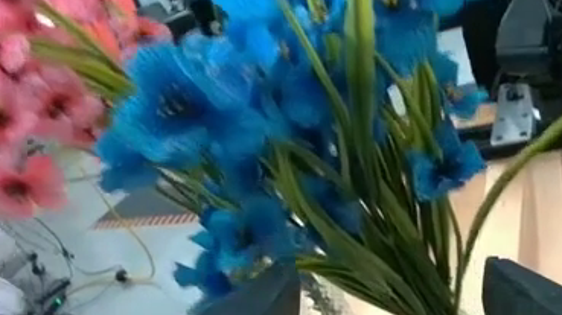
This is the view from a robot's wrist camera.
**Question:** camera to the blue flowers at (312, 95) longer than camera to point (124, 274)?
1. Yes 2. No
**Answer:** 2. No

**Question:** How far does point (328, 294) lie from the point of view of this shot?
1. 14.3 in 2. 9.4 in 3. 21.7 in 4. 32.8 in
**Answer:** 1. 14.3 in

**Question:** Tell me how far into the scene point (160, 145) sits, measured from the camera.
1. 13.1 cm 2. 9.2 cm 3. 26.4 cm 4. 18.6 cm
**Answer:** 1. 13.1 cm

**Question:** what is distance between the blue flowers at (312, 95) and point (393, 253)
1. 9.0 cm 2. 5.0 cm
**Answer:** 1. 9.0 cm

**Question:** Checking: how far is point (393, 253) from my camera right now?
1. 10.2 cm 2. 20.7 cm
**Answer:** 2. 20.7 cm

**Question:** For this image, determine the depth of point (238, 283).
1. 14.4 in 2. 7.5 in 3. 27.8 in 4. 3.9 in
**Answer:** 2. 7.5 in

